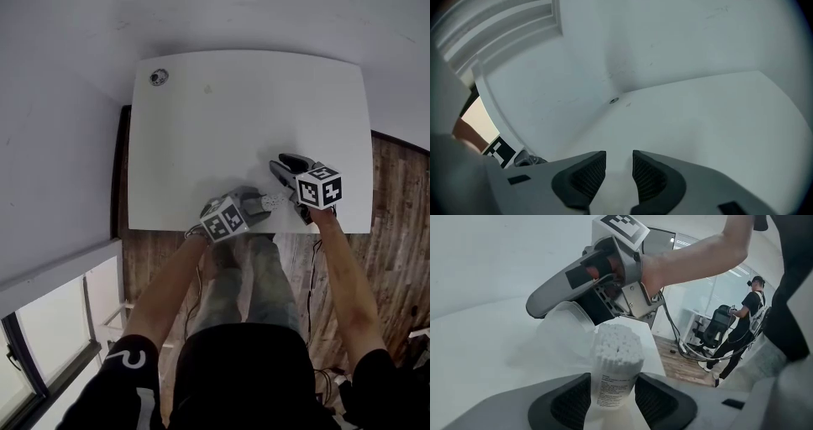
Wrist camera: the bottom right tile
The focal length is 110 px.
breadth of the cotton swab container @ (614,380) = 3.9cm
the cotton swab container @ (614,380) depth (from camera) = 7.6cm
